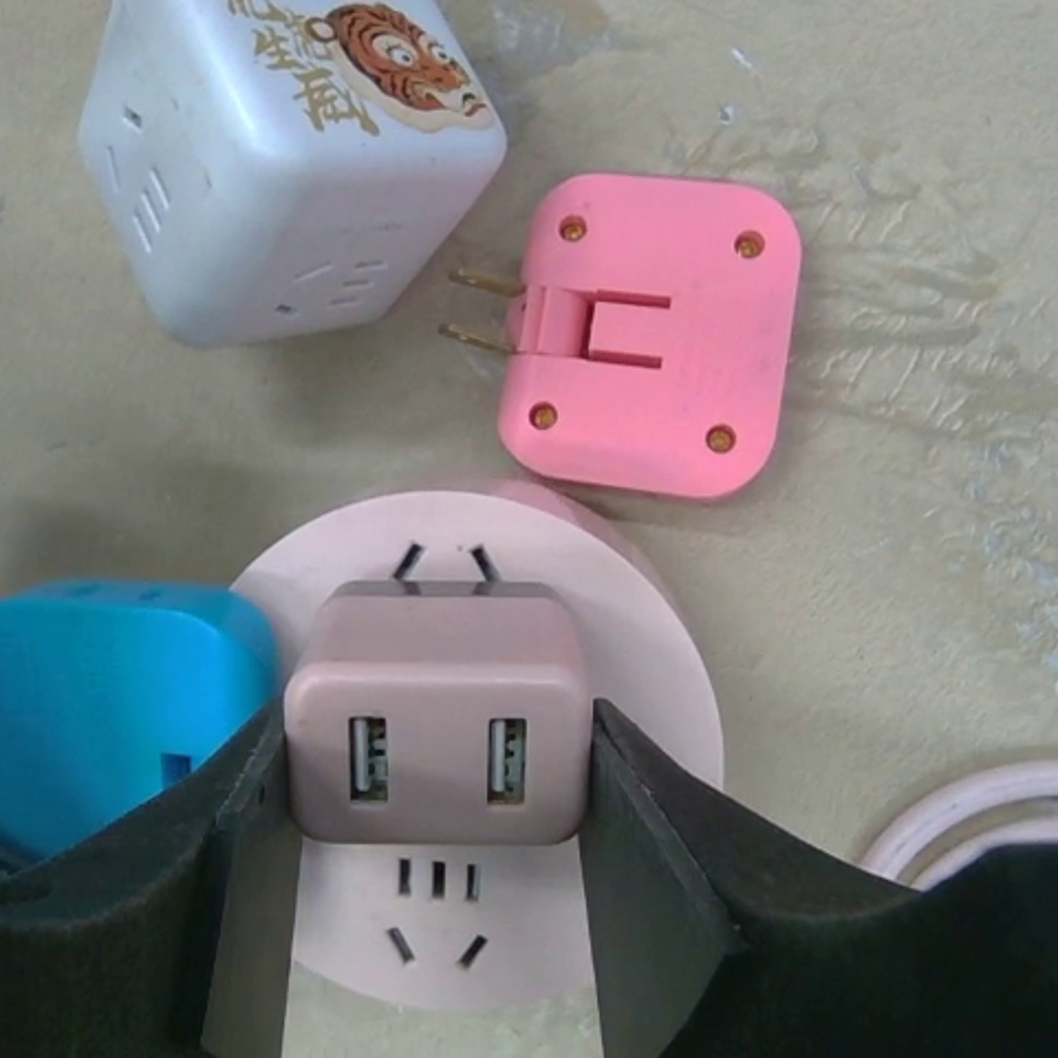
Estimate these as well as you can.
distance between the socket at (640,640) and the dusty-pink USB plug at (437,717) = 0.054 metres
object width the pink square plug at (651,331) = 0.057 metres
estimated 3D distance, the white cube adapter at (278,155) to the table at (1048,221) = 0.157 metres
